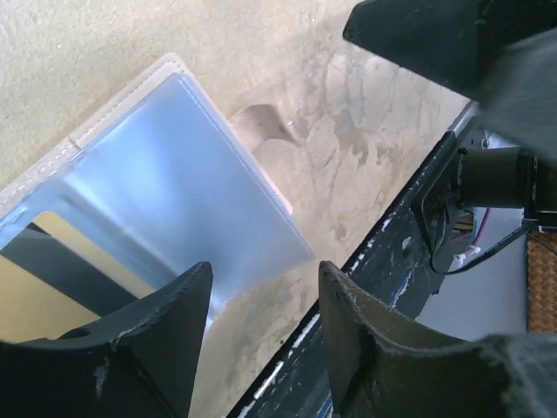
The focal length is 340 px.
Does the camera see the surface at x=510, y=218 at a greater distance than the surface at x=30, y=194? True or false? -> True
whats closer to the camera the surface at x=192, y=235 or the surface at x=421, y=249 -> surface at x=192, y=235
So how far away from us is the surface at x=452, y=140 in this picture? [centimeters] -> 37.1
